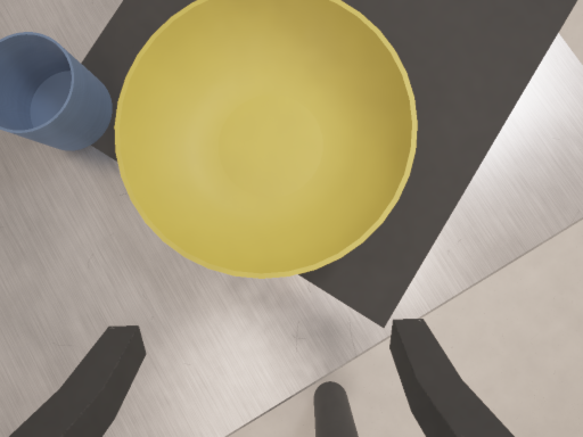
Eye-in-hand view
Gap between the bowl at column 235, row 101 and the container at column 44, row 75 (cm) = 3.0 cm
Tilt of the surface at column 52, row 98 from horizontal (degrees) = 0 degrees
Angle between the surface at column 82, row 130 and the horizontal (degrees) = 87 degrees
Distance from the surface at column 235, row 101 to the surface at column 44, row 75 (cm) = 14.4 cm
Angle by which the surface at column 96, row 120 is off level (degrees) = 87 degrees
